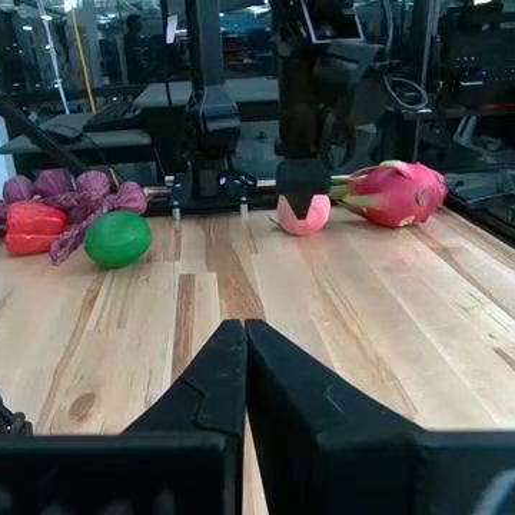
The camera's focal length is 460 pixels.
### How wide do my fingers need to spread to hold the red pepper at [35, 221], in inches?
3.0 inches.

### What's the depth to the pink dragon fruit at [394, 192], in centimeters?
60.6 centimeters.

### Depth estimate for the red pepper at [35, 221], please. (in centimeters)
61.5 centimeters.

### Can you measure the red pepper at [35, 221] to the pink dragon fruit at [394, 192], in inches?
18.7 inches.

